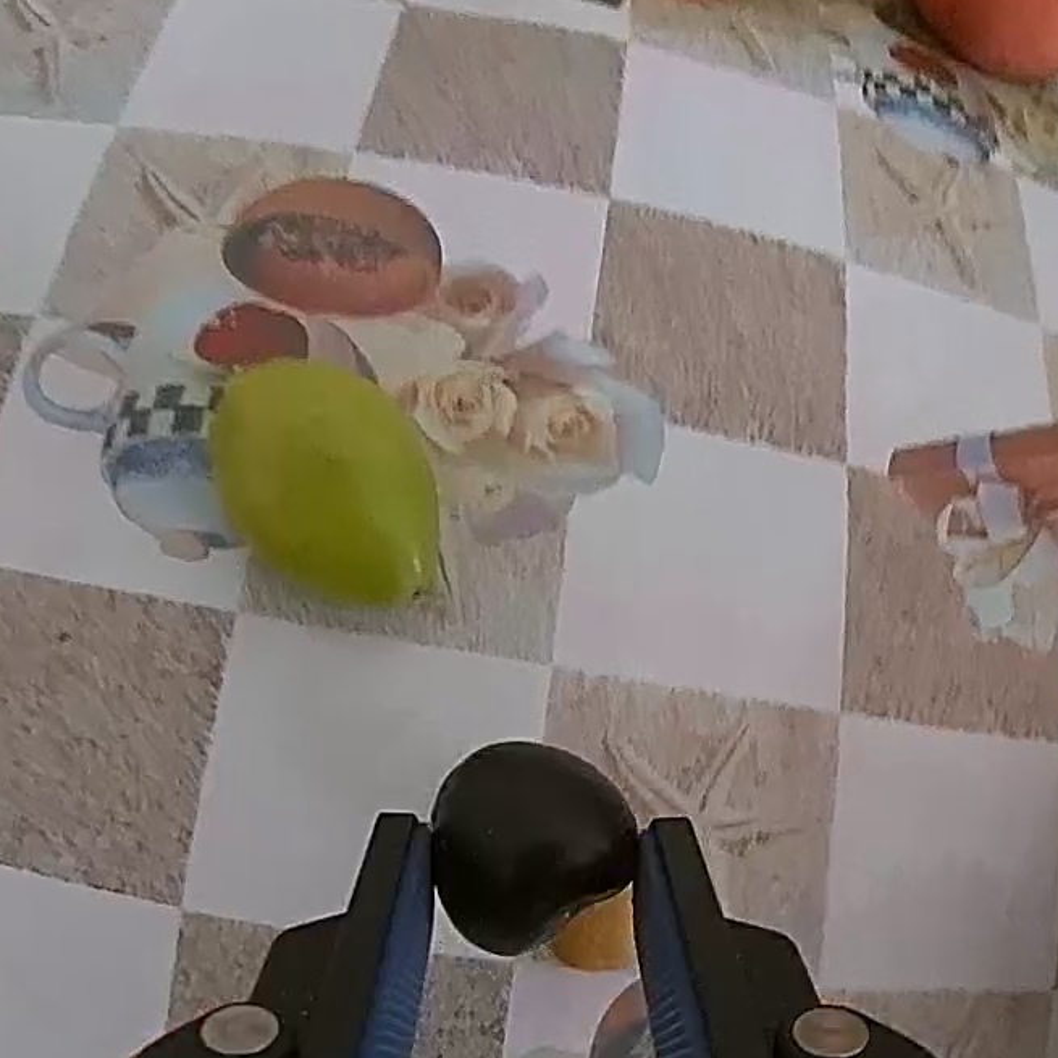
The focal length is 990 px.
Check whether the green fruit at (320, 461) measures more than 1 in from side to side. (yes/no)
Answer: yes
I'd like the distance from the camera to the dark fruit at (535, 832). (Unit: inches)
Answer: 4.5
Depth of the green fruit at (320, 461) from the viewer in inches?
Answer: 6.9
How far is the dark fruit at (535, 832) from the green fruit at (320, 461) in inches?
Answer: 3.5
